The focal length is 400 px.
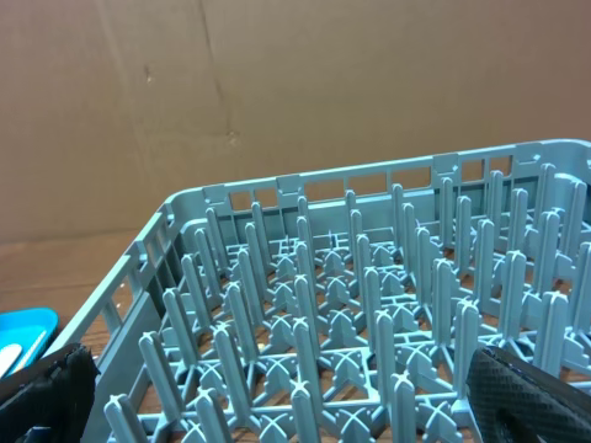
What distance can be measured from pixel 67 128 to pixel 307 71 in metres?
0.38

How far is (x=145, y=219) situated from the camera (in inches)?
26.14

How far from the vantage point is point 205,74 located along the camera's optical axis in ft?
1.83

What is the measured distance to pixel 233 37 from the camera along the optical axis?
0.53m

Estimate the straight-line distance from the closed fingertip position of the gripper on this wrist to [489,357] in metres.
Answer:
0.05

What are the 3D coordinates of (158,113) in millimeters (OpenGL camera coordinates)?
(-204, 160, -586)

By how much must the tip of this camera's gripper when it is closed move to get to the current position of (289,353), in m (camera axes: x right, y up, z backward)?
(-0.001, -0.083, -0.259)

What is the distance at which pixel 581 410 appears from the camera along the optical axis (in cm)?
6.5

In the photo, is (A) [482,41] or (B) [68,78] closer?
(A) [482,41]

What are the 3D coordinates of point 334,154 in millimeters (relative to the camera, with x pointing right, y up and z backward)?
(57, 99, -595)

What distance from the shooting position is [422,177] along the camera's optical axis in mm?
546

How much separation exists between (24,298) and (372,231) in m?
0.47

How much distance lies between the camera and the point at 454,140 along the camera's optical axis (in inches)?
22.63

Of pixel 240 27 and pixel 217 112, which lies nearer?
pixel 240 27

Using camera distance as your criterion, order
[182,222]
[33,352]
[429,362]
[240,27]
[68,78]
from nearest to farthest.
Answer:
1. [429,362]
2. [33,352]
3. [182,222]
4. [240,27]
5. [68,78]

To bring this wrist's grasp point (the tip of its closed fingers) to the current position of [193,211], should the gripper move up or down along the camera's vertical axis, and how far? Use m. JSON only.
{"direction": "up", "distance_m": 0.048}

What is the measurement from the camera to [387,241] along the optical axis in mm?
497

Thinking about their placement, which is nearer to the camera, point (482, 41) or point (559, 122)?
point (482, 41)

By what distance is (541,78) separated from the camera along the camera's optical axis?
53.2 cm

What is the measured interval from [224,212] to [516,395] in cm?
44.4

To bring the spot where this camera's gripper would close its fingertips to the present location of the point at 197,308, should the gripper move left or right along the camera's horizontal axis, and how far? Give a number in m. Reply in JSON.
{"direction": "left", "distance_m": 0.092}

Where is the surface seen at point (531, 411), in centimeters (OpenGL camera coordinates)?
(4.3, -3.5, -7.4)

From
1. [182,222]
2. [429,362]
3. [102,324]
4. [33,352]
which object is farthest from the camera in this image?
[182,222]

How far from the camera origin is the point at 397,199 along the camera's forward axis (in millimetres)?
475

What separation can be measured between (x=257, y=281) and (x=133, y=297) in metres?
0.13

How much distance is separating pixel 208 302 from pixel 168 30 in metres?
0.37

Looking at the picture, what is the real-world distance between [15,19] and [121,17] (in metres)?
0.16
